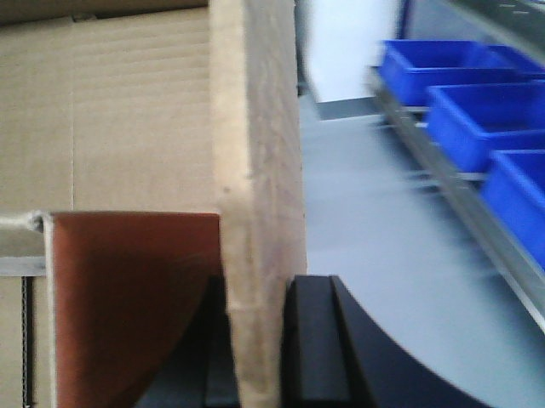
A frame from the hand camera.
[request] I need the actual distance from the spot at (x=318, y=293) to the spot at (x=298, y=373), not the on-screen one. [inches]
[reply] Approximately 1.0 in.
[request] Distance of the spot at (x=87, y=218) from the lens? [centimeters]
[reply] Approximately 12.5 cm.
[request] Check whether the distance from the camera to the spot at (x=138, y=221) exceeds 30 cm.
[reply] No.
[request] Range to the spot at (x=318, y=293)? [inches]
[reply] Approximately 3.9 in.
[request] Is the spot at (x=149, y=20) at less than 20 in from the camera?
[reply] Yes.
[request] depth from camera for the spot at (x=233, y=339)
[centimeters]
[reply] Approximately 7.2 cm.
